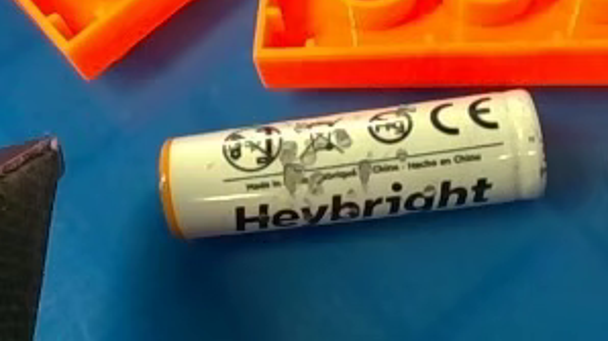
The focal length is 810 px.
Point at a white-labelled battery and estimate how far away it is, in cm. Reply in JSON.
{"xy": [353, 164], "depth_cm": 10.3}
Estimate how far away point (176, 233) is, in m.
0.109
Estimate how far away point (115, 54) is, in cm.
12.9
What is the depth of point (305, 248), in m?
0.111
